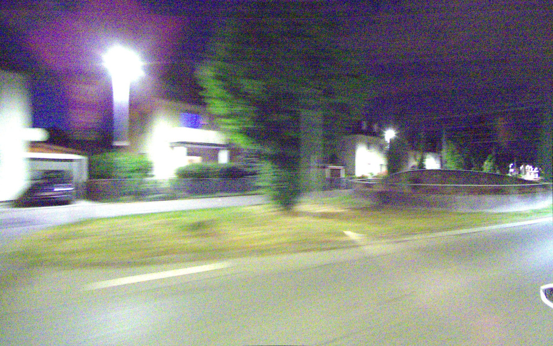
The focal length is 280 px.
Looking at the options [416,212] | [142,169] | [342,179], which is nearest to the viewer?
[416,212]

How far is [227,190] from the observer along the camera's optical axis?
17833 millimetres

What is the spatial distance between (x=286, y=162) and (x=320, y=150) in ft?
3.84

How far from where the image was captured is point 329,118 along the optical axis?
833 centimetres

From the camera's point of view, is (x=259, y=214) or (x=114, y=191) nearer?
(x=259, y=214)

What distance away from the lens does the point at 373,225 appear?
6.59 meters

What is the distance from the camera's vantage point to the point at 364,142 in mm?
38643

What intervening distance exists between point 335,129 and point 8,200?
14842mm

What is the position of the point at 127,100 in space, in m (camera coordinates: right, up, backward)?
(-12.68, 5.99, -23.79)

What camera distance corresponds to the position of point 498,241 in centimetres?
590

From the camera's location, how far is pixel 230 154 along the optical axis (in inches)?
876

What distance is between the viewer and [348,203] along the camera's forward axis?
11.0 meters

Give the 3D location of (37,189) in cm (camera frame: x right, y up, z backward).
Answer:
(-951, -56, -1115)

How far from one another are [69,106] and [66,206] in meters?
5.19

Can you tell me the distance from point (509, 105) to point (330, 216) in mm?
16152

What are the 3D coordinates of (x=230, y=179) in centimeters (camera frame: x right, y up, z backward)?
(-319, -29, -1877)

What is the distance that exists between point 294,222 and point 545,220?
7802mm

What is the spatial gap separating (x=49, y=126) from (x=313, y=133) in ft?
21.5

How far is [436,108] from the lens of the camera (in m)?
19.2

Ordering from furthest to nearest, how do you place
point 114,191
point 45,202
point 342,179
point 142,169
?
point 342,179 → point 142,169 → point 114,191 → point 45,202

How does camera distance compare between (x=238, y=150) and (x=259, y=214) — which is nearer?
(x=259, y=214)

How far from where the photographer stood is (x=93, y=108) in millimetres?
7235

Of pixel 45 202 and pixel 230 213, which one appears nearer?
pixel 230 213
